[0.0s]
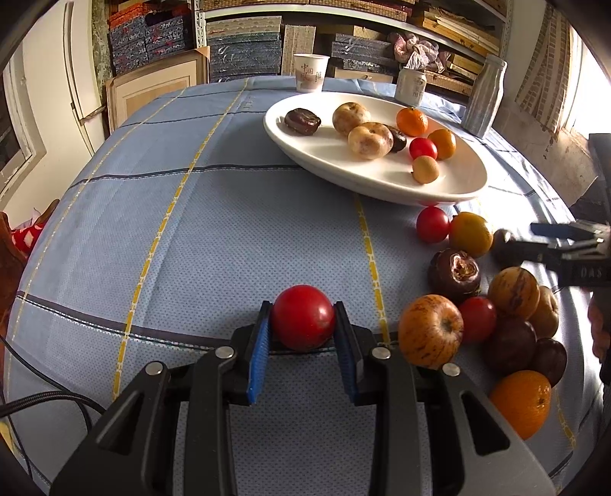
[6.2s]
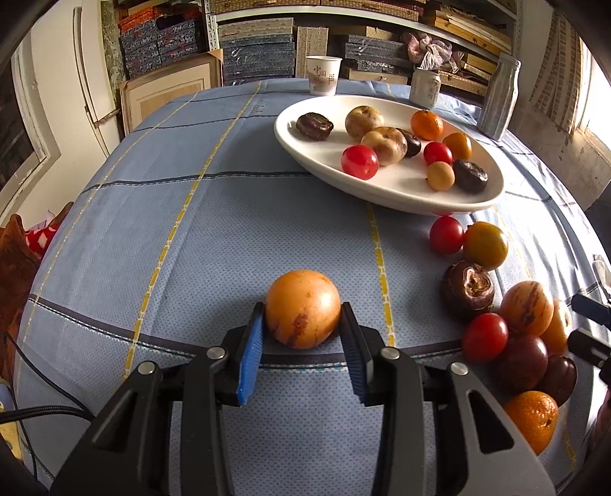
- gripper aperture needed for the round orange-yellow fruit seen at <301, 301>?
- 37 millimeters
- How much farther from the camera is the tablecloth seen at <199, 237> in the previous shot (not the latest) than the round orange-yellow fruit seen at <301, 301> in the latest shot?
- 55 millimeters
